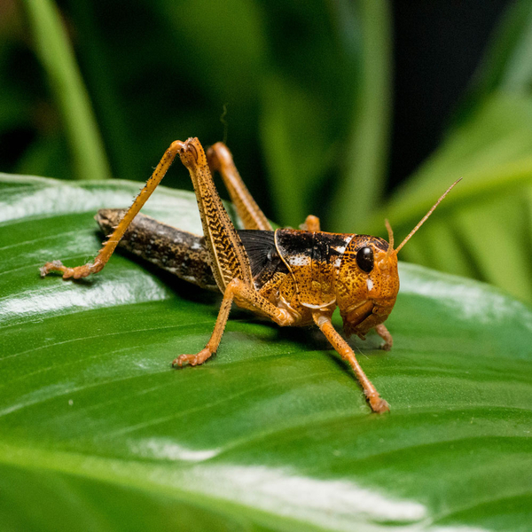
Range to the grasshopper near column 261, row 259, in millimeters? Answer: 88mm.
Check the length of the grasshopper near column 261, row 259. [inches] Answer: 1.3in.
